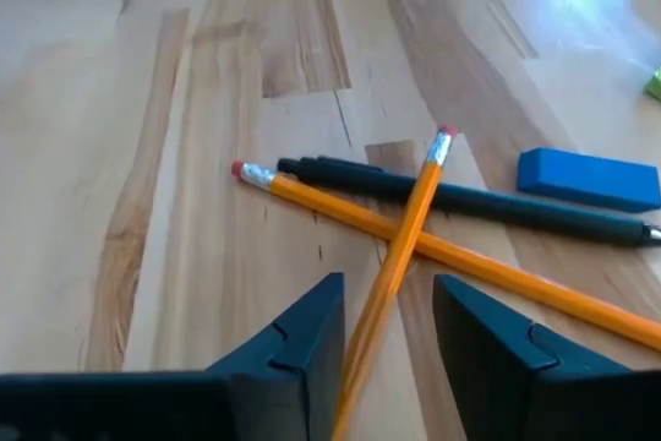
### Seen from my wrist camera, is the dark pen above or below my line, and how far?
up: 1.0 cm

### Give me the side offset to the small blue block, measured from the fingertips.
right: 7.8 cm

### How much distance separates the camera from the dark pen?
roughly 14.7 cm

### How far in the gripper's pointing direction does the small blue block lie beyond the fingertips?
roughly 5.0 cm

